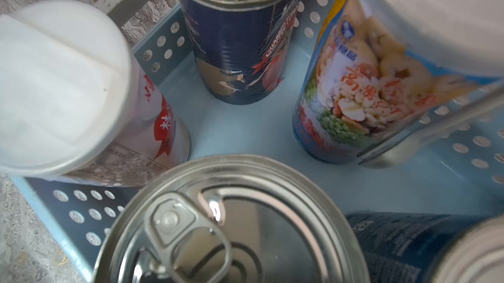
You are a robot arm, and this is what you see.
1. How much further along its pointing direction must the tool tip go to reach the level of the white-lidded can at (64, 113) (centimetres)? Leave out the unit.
2.1
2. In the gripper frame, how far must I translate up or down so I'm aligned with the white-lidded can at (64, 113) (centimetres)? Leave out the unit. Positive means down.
-5.7
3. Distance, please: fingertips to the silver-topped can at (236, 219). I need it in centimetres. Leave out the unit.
3.9
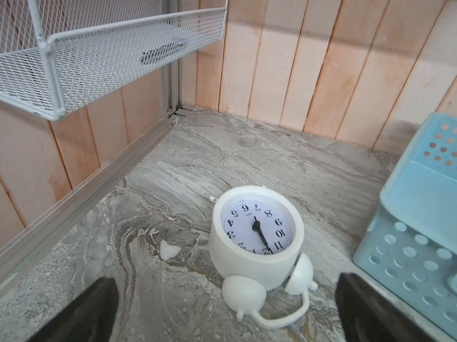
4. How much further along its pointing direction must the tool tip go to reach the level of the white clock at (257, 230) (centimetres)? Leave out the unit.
10.5
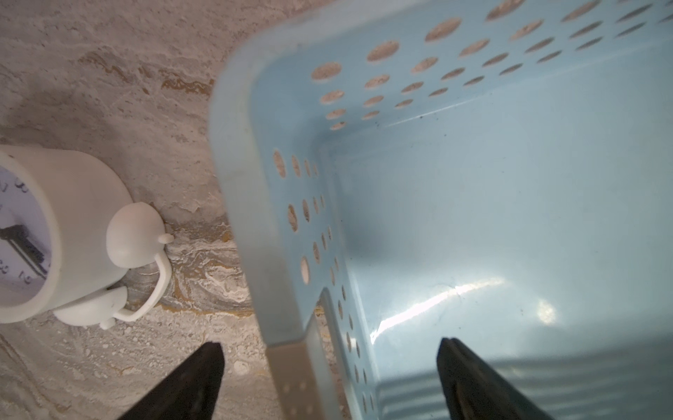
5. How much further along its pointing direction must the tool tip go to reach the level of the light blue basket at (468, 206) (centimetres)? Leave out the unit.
5.2
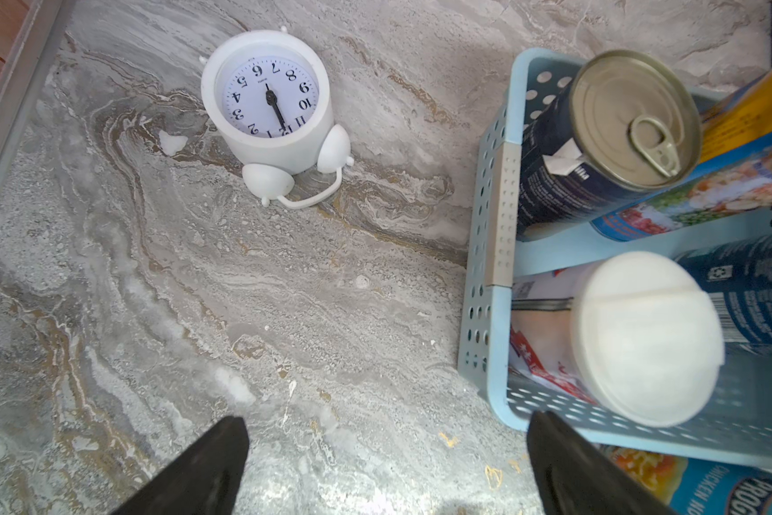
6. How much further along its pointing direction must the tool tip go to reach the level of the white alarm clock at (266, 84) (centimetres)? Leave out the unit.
17.8
